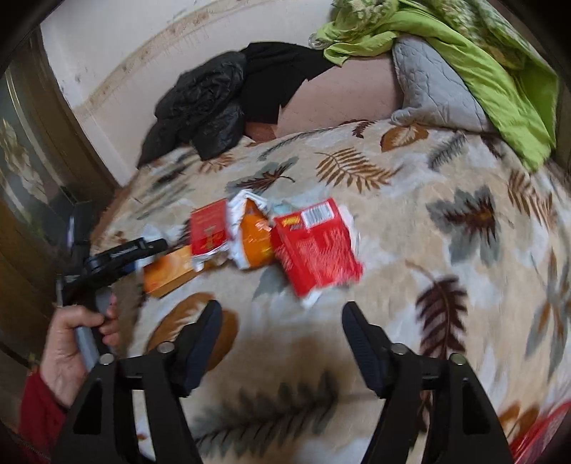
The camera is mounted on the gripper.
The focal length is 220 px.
Which has the larger distance to the camera, the point at <359, 163> or the point at <144, 166>?
a: the point at <144, 166>
b: the point at <359, 163>
Answer: a
Tell me how far into the scene the point at <128, 294> sits, measured from the camera.
a: 190 mm
b: 301 mm
c: 478 mm
Answer: b
So how far away from us is the point at <370, 171> in this picture?
a: 159 mm
b: 77 mm
c: 327 mm
Answer: c
